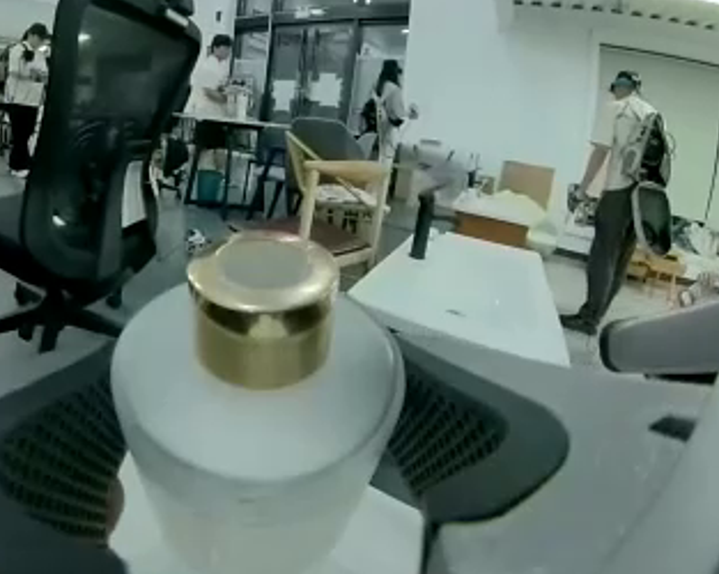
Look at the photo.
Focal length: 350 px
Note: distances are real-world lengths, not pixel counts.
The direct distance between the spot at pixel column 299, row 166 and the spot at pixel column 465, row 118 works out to 3.5 m.
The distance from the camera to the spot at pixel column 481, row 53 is 3.7 m.
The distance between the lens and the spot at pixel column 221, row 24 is 4.5 m.
